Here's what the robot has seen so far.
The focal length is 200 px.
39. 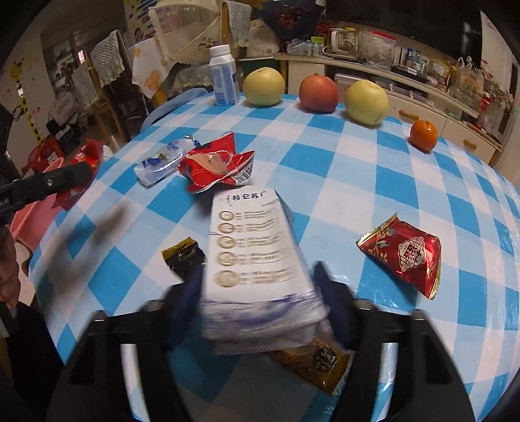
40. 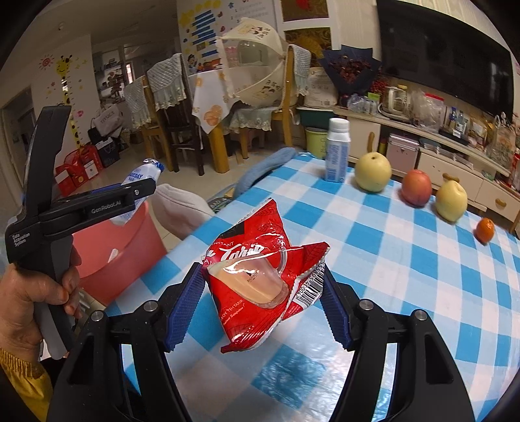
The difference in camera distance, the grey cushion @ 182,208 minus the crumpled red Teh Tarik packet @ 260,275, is 28.8 cm.
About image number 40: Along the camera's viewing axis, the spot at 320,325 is 18.8 cm out.
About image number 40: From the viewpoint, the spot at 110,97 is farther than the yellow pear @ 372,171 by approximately 177.5 cm.
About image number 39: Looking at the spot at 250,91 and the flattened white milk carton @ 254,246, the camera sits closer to the flattened white milk carton @ 254,246.
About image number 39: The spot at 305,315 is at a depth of 7.8 cm.
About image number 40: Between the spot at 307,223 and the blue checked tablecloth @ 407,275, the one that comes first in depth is the blue checked tablecloth @ 407,275.
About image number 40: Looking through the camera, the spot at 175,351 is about 16.9 cm away.
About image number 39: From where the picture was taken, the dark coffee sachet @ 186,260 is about 14.5 cm away.
